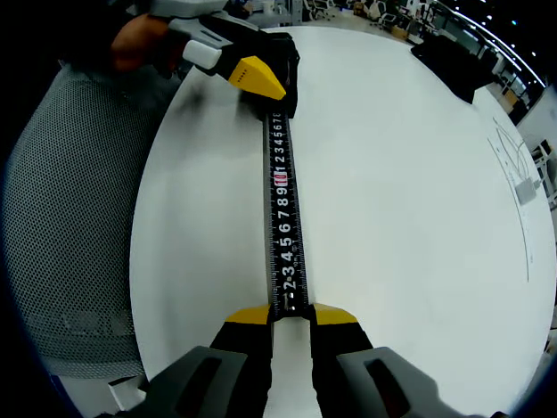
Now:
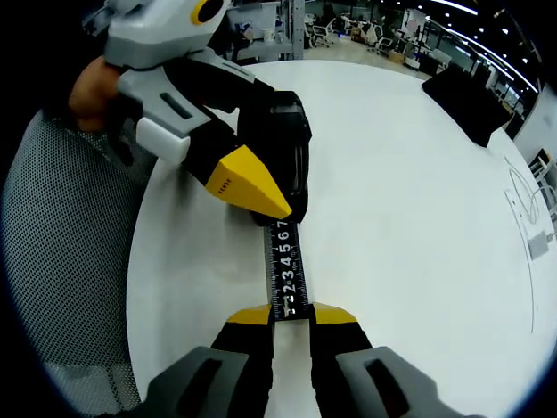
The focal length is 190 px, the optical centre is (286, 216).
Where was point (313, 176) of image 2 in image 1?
[306, 95]
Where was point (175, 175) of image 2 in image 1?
[193, 102]
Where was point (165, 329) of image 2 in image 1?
[175, 208]
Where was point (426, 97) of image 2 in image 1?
[414, 59]
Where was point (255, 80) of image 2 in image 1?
[259, 30]
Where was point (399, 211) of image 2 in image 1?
[377, 121]
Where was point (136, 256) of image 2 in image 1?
[156, 160]
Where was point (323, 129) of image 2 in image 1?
[315, 70]
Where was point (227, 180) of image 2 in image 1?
[244, 70]
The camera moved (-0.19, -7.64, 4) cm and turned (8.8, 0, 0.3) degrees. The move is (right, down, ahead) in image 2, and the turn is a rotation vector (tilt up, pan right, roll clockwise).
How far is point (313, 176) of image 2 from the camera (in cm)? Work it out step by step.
In image 1: (306, 95)
Lens distortion: too large to triangulate
Estimated depth: about 17.5 cm
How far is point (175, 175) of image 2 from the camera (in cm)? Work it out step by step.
In image 1: (193, 102)
Lens distortion: too large to triangulate
Estimated depth: about 18.7 cm
